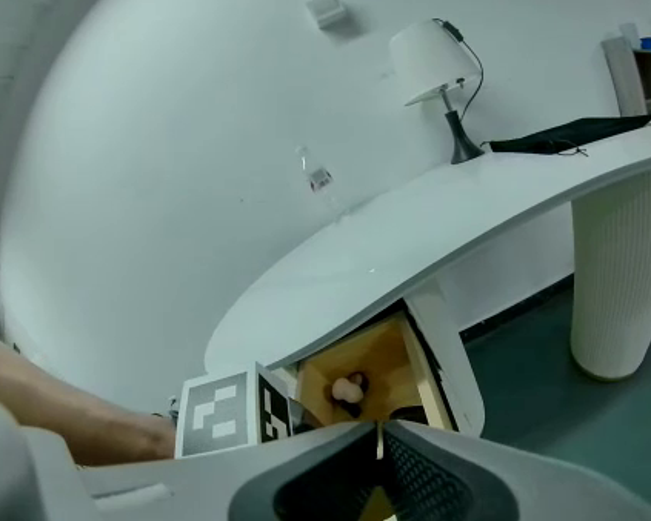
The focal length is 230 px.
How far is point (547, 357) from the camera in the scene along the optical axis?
57.3 centimetres

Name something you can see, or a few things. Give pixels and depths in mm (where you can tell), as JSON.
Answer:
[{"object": "ribbed desk pedestal", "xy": [628, 265]}, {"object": "drawer", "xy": [390, 354], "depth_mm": 398}]

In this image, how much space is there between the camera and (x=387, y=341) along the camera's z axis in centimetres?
39.3

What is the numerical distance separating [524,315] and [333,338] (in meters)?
1.054

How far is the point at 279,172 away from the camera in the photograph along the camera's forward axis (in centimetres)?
73.2

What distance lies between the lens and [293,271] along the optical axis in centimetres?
51.5

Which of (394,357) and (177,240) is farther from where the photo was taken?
(177,240)

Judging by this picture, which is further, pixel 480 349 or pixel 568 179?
pixel 480 349

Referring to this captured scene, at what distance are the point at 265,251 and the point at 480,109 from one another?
0.818 metres

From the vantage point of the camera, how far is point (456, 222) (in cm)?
25.8

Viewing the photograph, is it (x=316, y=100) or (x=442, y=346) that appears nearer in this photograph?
(x=442, y=346)

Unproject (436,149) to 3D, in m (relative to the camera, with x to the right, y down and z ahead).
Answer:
(0.316, -0.351, 0.645)

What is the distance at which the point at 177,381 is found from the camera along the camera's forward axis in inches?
45.08

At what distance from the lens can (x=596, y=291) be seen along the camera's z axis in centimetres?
34.4

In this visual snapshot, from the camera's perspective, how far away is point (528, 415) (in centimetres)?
46.3

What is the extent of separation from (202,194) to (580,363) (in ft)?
4.615

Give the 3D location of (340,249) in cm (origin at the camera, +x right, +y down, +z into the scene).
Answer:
(2.8, -2.0, 43.5)

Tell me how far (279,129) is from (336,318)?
0.659 metres
